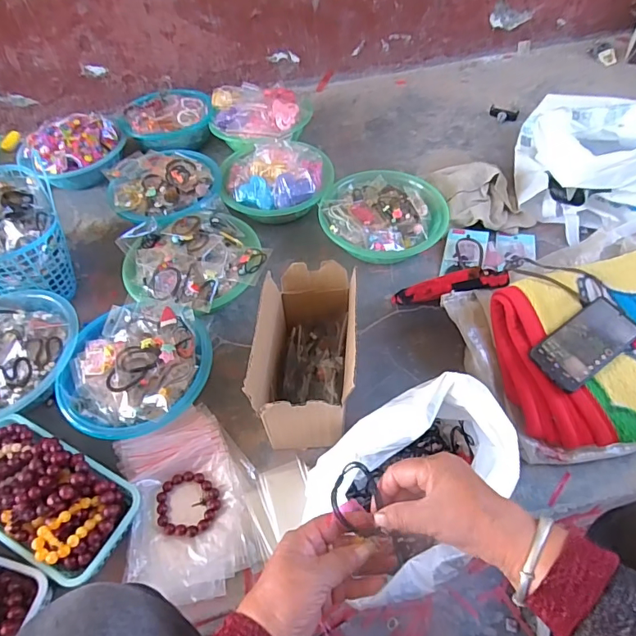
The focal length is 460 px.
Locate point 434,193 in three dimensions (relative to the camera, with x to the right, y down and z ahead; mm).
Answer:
(230, -244, 906)

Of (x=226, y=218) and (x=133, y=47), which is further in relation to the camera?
(x=133, y=47)

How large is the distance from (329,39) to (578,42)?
80.7cm

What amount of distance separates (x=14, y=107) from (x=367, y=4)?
36.98 inches

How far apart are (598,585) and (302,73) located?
1.324 meters

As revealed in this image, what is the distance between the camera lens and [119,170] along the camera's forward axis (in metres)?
0.957

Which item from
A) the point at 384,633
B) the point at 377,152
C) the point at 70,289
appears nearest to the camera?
the point at 384,633

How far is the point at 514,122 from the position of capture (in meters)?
1.164

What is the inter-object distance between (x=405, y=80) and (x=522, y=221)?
627mm

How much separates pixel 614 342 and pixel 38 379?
853 millimetres

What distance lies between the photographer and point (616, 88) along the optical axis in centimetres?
128.4

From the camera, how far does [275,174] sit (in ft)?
2.980

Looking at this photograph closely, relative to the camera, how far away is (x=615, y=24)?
1.441 metres

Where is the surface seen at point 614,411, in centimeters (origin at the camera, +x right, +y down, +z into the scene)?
(40.2, 12.7, 62.4)

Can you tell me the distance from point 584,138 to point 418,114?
0.416m

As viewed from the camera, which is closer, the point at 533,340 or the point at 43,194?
the point at 533,340

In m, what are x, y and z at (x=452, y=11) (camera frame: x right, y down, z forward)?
(0.375, -0.853, 1.279)

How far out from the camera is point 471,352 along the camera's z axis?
2.305 ft

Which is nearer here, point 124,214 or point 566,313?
point 566,313

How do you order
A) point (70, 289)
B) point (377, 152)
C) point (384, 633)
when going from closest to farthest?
point (384, 633) < point (70, 289) < point (377, 152)

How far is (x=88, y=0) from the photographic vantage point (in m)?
1.036

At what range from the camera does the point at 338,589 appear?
1.291 ft

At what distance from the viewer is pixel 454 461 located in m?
0.366
